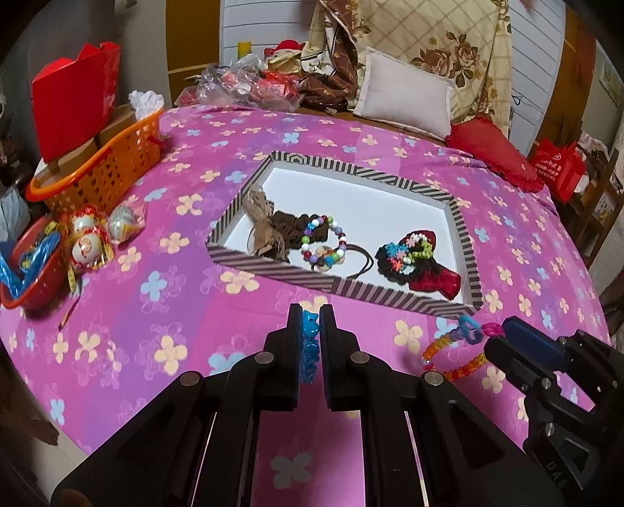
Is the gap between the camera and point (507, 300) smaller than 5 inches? no
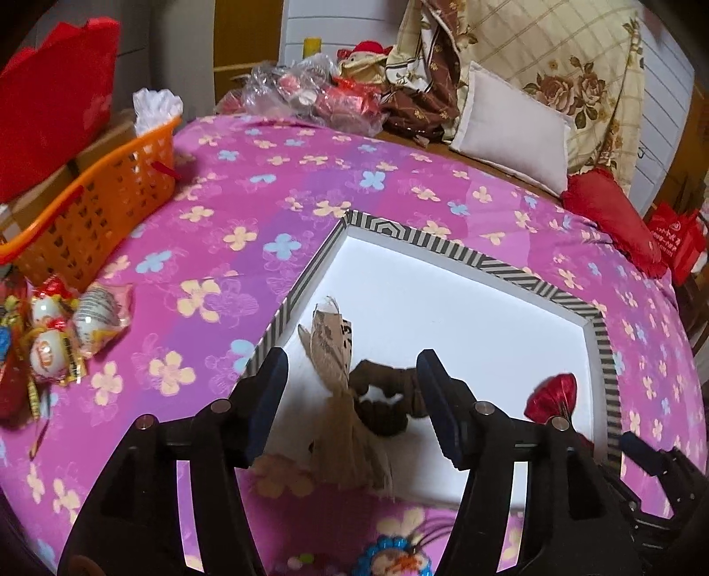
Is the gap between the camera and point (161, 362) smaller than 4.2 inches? no
